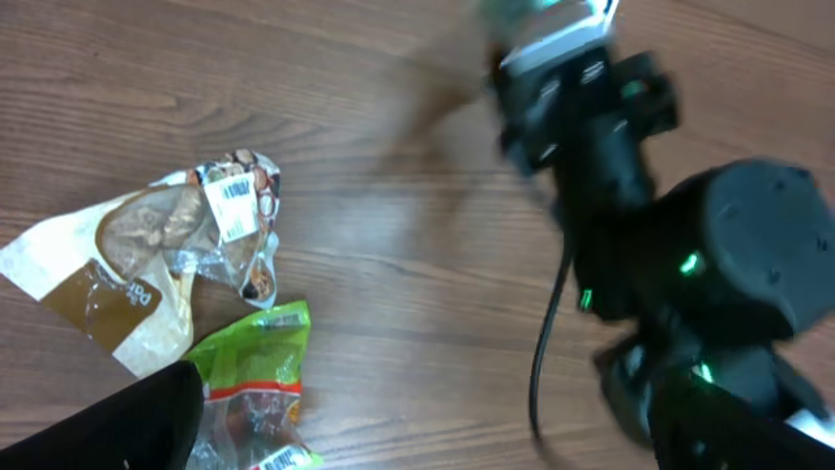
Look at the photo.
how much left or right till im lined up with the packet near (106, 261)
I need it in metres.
left by 0.250 m
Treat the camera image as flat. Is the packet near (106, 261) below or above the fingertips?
above
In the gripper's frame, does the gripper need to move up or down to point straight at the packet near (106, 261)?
down
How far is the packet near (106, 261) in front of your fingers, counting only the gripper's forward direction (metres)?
0.220 m
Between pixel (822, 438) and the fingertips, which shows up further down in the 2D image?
pixel (822, 438)
